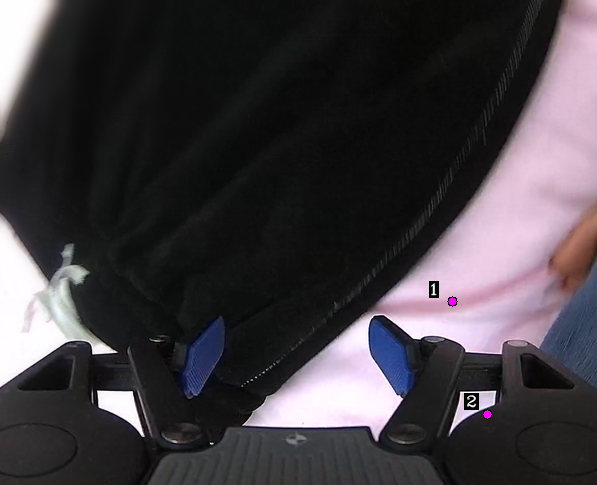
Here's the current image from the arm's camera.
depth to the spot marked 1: 17.7 centimetres
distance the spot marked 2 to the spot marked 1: 12.2 centimetres
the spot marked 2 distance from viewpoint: 6.2 centimetres
